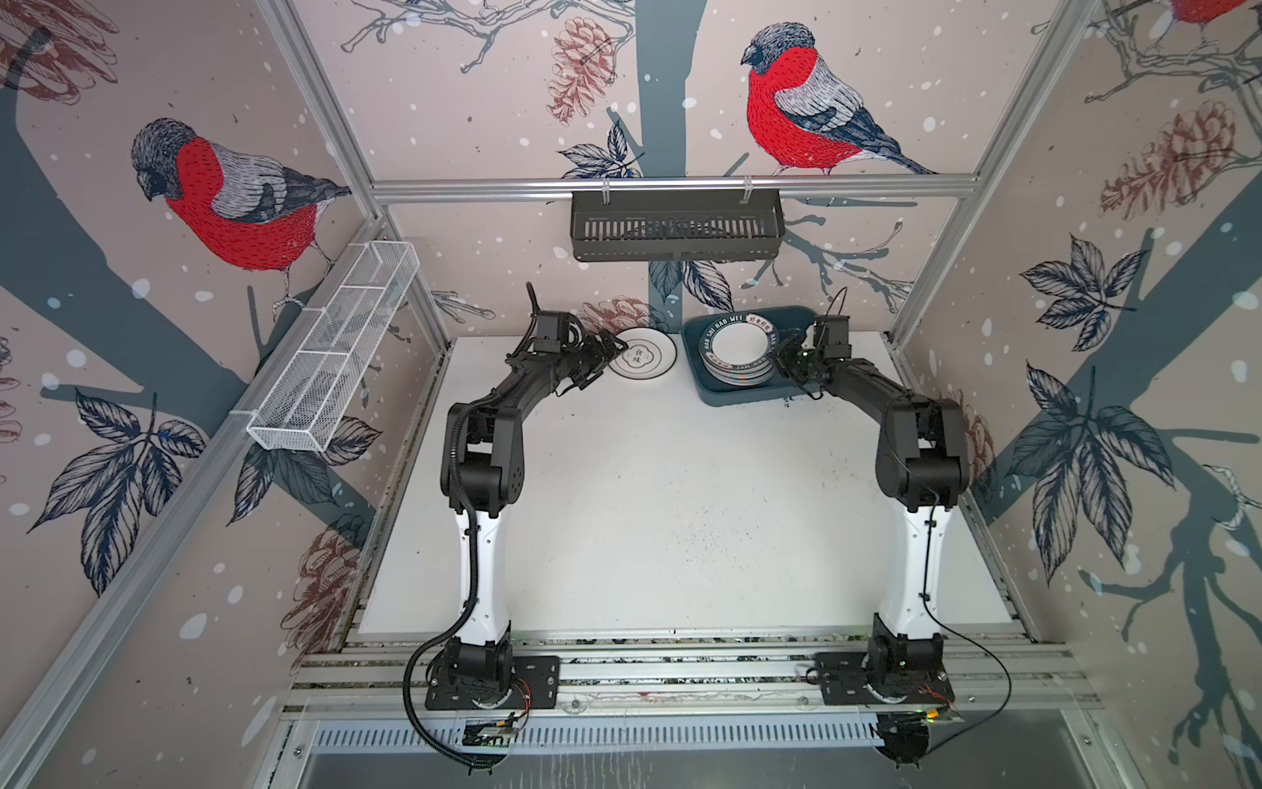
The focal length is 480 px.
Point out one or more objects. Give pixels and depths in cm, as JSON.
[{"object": "black hanging wire basket", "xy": [645, 226], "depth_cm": 107.5}, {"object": "aluminium front rail", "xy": [605, 675], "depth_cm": 75.6}]
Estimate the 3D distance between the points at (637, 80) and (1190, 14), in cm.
72.2
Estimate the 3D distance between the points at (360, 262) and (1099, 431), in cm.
123.2
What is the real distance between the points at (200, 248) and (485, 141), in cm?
48.1
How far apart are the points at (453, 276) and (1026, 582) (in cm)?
131.3
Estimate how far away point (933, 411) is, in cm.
63.9
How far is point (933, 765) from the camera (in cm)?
68.4
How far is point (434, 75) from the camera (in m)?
0.820
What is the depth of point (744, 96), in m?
0.852
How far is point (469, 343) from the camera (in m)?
1.242
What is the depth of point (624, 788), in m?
0.667
